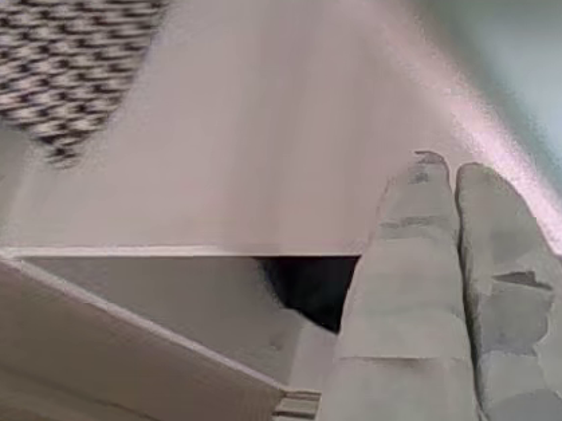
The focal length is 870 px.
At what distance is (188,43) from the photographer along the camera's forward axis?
0.740 metres

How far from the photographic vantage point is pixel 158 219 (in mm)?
676

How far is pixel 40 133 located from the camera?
2.462ft

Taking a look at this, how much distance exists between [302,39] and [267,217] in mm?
146

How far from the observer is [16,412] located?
0.849 meters

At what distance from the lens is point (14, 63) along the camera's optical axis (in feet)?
2.284

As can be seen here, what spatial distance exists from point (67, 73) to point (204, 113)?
0.121 metres

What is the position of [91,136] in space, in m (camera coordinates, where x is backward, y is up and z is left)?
(-0.766, 0.065, 0.161)

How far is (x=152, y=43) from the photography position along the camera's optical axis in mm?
769

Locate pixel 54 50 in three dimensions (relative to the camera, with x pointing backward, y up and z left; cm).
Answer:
(-70.6, 12.7, 17.7)

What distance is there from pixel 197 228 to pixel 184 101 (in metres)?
0.122

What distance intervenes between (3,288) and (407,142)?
0.434m

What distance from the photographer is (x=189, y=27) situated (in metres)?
0.748

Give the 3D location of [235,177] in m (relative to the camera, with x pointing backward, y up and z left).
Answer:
(-0.647, 0.025, 0.032)

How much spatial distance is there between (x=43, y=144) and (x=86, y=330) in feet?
0.701

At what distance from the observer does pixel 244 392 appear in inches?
42.09

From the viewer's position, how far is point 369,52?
61.4 cm
